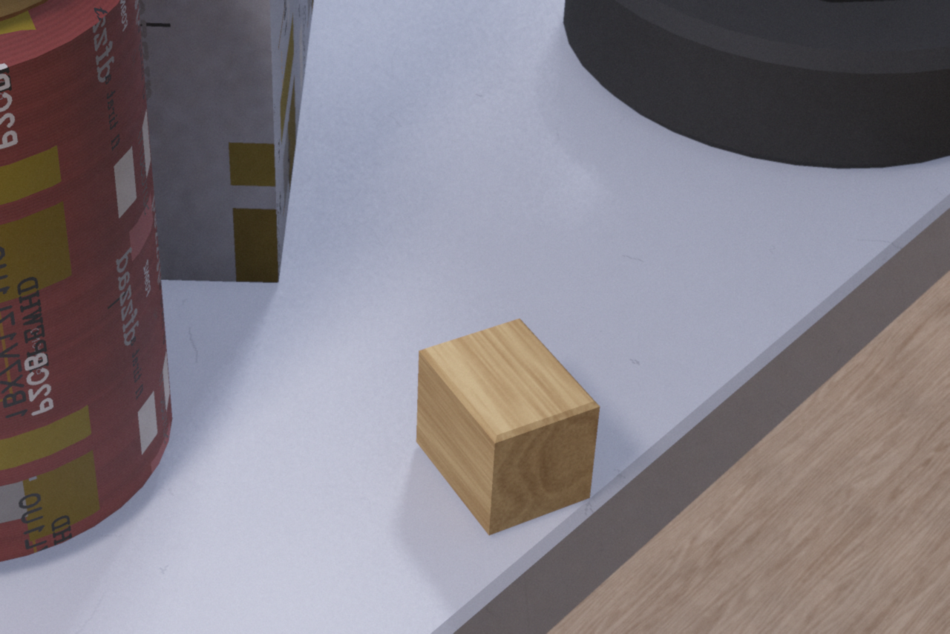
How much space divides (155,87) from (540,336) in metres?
0.102

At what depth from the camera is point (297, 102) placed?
0.477 m

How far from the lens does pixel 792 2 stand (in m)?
0.473

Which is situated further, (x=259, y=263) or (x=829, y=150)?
(x=829, y=150)

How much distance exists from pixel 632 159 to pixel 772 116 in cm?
3.8

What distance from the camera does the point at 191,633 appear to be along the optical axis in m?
0.343

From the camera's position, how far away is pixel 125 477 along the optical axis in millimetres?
357

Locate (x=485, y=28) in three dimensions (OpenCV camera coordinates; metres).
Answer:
(0.003, -0.083, 0.527)

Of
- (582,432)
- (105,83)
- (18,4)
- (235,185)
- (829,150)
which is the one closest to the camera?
(18,4)

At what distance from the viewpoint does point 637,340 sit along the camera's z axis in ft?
1.368

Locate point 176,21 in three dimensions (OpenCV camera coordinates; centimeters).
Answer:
(-6.3, -6.2, 38.4)

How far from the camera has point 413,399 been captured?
15.66 inches

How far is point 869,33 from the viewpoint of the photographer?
462 mm

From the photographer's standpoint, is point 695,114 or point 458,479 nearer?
point 458,479

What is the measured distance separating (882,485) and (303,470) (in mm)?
1418

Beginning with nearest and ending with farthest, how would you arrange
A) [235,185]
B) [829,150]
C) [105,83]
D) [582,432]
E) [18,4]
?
[18,4], [105,83], [582,432], [235,185], [829,150]

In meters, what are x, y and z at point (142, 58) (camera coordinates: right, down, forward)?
(-0.059, -0.046, 0.326)

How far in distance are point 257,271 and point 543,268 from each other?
68mm

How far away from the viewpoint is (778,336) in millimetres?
420

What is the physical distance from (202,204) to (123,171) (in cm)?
9.1

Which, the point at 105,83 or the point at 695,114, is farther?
the point at 695,114

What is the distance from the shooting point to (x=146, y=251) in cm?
34.1

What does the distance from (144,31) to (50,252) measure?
0.088 meters
